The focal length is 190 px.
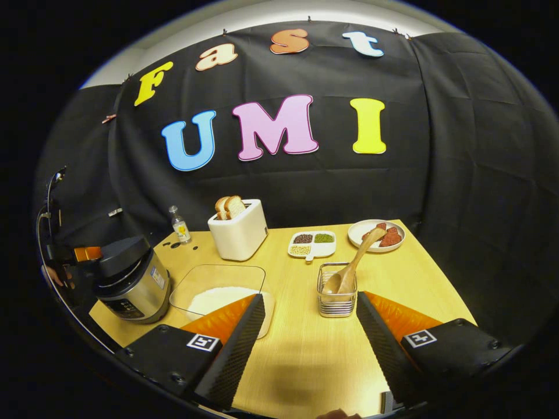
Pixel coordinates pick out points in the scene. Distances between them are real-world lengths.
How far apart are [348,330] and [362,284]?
0.16 meters

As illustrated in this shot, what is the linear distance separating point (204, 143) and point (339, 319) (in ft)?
2.93

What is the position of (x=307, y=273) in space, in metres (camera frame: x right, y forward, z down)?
(0.075, 0.490, 0.203)

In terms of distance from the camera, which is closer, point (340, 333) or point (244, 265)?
point (340, 333)

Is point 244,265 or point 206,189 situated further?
point 206,189

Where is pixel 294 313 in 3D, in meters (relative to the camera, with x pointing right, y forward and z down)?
(0.024, 0.357, 0.265)

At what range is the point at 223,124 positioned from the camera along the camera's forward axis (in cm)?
73.0

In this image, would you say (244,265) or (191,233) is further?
(191,233)

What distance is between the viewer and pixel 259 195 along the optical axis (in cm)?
84.9

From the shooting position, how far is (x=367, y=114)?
2.250 feet

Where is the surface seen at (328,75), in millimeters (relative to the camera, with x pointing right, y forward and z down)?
(192, 627, -711)

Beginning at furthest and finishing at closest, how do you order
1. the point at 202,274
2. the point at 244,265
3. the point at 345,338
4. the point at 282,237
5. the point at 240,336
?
the point at 282,237 > the point at 244,265 > the point at 202,274 > the point at 345,338 > the point at 240,336

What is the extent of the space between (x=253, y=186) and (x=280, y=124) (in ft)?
1.10

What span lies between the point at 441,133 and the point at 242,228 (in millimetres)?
1092

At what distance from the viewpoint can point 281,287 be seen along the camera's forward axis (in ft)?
1.48

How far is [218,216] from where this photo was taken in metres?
0.60

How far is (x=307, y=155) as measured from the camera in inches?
30.29

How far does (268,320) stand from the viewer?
0.34 metres

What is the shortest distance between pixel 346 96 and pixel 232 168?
2.111 feet

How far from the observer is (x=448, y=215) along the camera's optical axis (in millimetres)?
681

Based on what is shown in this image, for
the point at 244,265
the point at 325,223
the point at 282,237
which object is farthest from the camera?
the point at 325,223

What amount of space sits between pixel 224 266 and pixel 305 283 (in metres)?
0.21

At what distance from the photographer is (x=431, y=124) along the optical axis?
0.66 m
